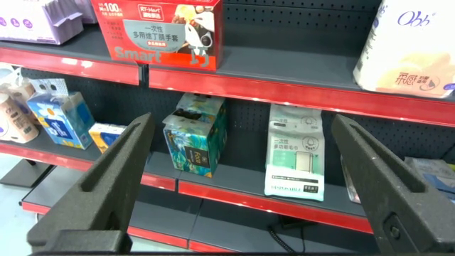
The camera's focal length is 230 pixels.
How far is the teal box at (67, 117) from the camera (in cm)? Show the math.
Real span ~ 18.8 cm
Endpoints: (51, 94), (87, 146)
Apparent span = sqrt((87 - 51)**2 + (146 - 94)**2) = 63 px
Distance = focal length * real span / apparent span = 230 * 18.8 / 63 = 68.6 cm
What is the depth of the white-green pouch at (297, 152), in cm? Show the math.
Real span ~ 16.4 cm
Endpoints: (267, 150), (323, 154)
Apparent span = sqrt((323 - 267)**2 + (154 - 150)**2) = 56 px
Distance = focal length * real span / apparent span = 230 * 16.4 / 56 = 67.4 cm
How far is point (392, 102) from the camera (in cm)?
40.2
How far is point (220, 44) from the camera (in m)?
0.448
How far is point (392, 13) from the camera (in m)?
0.337
